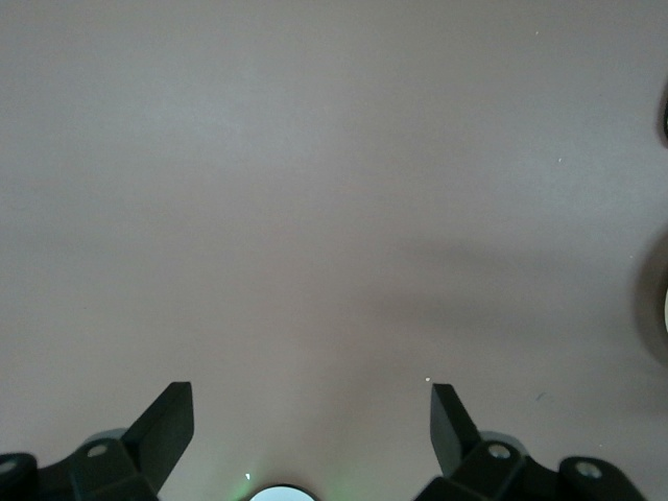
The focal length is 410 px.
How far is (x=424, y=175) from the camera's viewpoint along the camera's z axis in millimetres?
604

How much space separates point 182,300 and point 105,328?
144 millimetres

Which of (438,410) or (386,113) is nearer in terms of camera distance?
(438,410)

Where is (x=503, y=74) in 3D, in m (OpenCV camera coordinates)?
(0.237, -0.258, 0.573)

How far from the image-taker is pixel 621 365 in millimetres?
646

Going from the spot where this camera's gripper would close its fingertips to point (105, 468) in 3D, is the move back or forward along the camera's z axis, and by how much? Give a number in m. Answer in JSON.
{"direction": "back", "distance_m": 0.067}

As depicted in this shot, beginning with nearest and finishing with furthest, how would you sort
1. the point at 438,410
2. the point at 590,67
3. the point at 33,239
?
the point at 438,410
the point at 590,67
the point at 33,239

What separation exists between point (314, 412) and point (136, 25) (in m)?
0.661

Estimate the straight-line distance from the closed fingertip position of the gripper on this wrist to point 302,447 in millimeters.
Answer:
601

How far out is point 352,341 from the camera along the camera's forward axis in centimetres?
65.8

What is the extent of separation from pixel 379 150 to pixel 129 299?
1.532ft

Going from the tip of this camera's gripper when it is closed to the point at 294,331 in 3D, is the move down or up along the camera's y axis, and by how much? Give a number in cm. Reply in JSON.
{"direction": "down", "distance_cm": 6.2}

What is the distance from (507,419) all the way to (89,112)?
32.54 inches

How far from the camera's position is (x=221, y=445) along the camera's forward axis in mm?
704

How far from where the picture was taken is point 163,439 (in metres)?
0.126

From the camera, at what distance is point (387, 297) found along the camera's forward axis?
0.642 meters

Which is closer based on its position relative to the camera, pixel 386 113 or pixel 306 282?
pixel 386 113

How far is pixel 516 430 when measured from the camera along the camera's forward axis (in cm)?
67.4

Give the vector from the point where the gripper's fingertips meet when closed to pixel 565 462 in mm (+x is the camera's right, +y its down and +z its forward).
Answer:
(67, -10, -64)

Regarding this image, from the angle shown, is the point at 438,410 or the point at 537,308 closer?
the point at 438,410

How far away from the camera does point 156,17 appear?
580 millimetres

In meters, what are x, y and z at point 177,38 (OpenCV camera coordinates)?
(-0.232, -0.316, 0.584)

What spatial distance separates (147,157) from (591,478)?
0.662m

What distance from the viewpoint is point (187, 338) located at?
67.0 cm

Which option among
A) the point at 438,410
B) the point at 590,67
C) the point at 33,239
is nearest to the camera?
the point at 438,410

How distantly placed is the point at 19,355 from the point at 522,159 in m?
0.883

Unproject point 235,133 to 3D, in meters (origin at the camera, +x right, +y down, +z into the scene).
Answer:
(-0.153, -0.183, 0.605)
